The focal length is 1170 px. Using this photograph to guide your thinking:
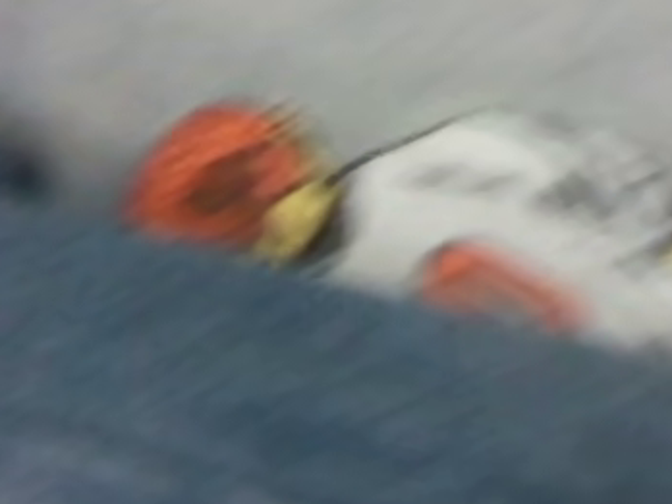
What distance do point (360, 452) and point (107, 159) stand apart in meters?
0.07

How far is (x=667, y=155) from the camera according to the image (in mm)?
153

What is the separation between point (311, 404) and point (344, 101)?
0.174 feet

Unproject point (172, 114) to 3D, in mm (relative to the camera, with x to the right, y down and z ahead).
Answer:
(-23, -19, 169)

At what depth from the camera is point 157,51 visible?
173mm

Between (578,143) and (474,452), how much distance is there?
4.8cm

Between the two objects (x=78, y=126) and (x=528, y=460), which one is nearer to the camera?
(x=528, y=460)

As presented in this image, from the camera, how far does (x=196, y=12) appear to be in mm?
174

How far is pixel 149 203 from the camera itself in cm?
16.0

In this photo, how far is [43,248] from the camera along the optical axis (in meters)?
0.13

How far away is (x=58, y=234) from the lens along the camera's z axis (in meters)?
0.13

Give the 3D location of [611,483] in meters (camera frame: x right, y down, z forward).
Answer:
(0.028, 0.024, 0.120)

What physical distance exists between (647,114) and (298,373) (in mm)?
61

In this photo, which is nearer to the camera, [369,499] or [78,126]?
[369,499]

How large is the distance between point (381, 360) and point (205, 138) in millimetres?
49

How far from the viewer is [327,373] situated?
12.7 centimetres

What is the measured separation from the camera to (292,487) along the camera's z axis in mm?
126

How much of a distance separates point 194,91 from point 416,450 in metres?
0.07

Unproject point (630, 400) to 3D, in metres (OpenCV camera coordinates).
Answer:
(0.031, 0.016, 0.121)

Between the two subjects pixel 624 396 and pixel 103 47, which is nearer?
pixel 624 396

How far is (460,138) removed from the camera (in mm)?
151
